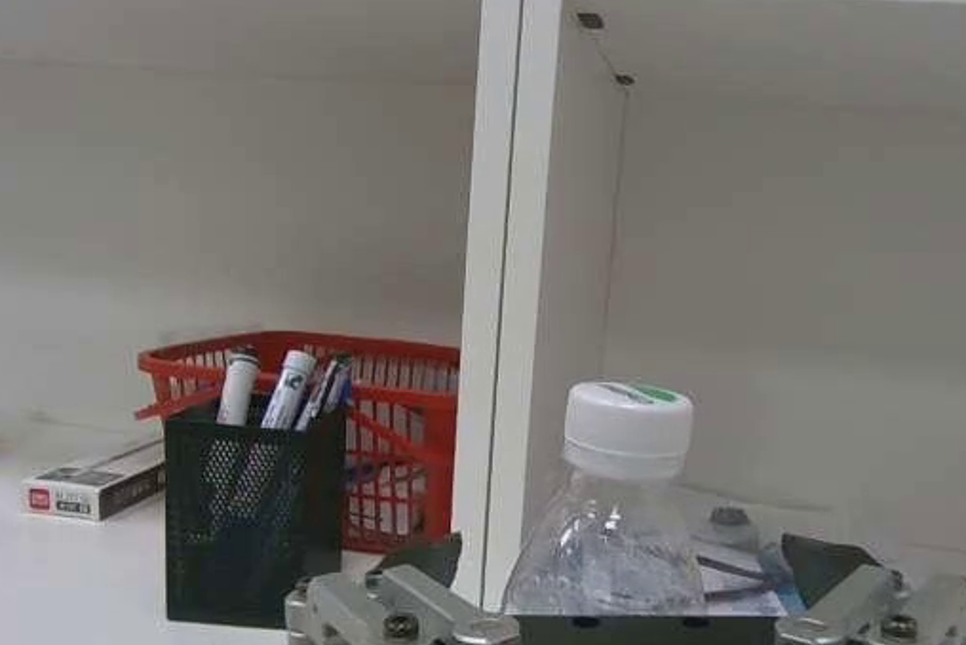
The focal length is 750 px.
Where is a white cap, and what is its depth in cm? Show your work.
Position in the image: (626, 430)
Edge pixels: (565, 426), (688, 435)
Apparent size = sqrt((688 - 565)^2 + (435 - 426)^2) = 123 px
True size: about 3.1 cm
Depth = focal length * true size / apparent size = 750 * 3.1 / 123 = 18.9 cm
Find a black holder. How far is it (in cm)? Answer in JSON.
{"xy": [255, 497], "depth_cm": 37.8}
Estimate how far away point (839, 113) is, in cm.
54.2
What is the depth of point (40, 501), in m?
0.503
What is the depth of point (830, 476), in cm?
59.5
